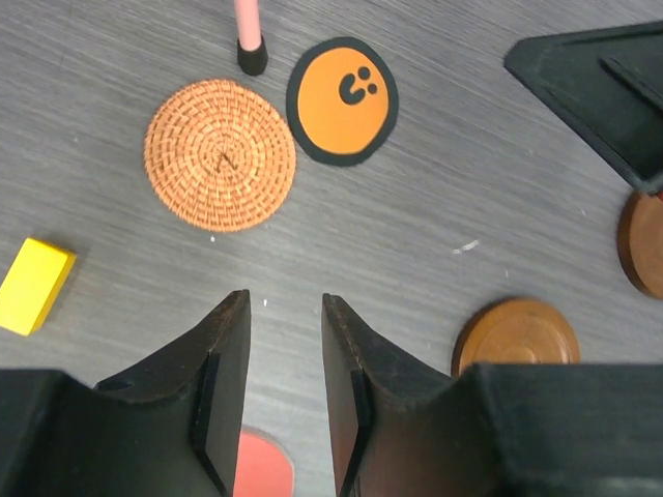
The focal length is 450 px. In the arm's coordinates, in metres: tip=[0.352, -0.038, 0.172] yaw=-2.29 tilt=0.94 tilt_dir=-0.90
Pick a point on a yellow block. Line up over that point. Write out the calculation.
Yellow block: at (30, 286)
Spot straight below the gripper: (231, 286)
Gap right in the picture ≈ -0.116 m
Gap up in the picture ≈ 0.002 m
Picture right, in the arm's axes = (cos(yaw), sin(yaw)) = (cos(-2.29), sin(-2.29)) = (-0.659, -0.752)
Picture up, in the arm's axes = (-sin(yaw), cos(yaw)) = (0.752, -0.659)
Move = gap right × picture right + gap up × picture up = -0.116 × (-0.659, -0.752) + 0.002 × (0.752, -0.659) = (0.078, 0.086) m
Goal = tip + move = (0.352, -0.038) + (0.078, 0.086) = (0.430, 0.048) m
Distance to move = √(0.078² + 0.086²) = 0.116 m
Lined up before the move (within 0.02 m)? 0.116 ≥ 0.02, so no
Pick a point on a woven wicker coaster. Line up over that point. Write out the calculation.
Woven wicker coaster: at (220, 154)
Spot straight below the gripper: (231, 286)
Gap right in the picture ≈ -0.008 m
Gap up in the picture ≈ 0.087 m
Picture right, in the arm's axes = (cos(yaw), sin(yaw)) = (cos(-2.29), sin(-2.29)) = (-0.659, -0.752)
Picture up, in the arm's axes = (-sin(yaw), cos(yaw)) = (0.752, -0.659)
Move = gap right × picture right + gap up × picture up = -0.008 × (-0.659, -0.752) + 0.087 × (0.752, -0.659) = (0.071, -0.051) m
Goal = tip + move = (0.352, -0.038) + (0.071, -0.051) = (0.423, -0.089) m
Distance to move = √(0.071² + (-0.051)²) = 0.087 m
Lined up before the move (within 0.02 m)? 0.087 ≥ 0.02, so no
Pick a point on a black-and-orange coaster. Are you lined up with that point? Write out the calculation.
Black-and-orange coaster: at (343, 100)
Spot straight below the gripper: (231, 286)
Gap right in the picture ≈ 0.079 m
Gap up in the picture ≈ 0.132 m
Picture right, in the arm's axes = (cos(yaw), sin(yaw)) = (cos(-2.29), sin(-2.29)) = (-0.659, -0.752)
Picture up, in the arm's axes = (-sin(yaw), cos(yaw)) = (0.752, -0.659)
Move = gap right × picture right + gap up × picture up = 0.079 × (-0.659, -0.752) + 0.132 × (0.752, -0.659) = (0.047, -0.146) m
Goal = tip + move = (0.352, -0.038) + (0.047, -0.146) = (0.399, -0.184) m
Distance to move = √(0.047² + (-0.146)²) = 0.153 m
Lined up (within 0.02 m)? 0.153 ≥ 0.02, so no
